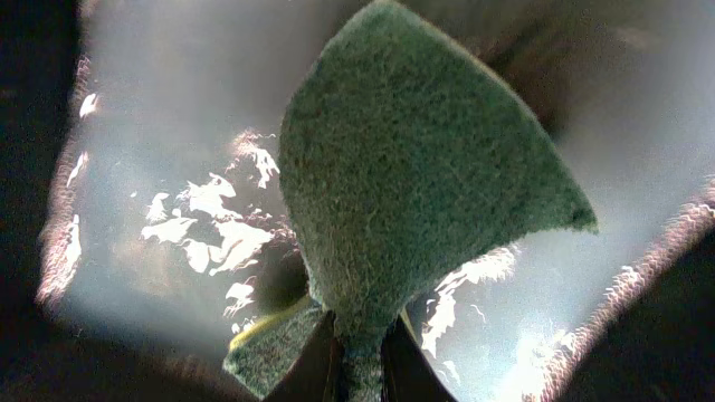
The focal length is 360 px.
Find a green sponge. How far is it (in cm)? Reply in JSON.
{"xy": [426, 176], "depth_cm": 7.9}
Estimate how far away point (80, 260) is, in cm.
12.5
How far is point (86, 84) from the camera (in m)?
0.100
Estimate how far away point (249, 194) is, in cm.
10.9
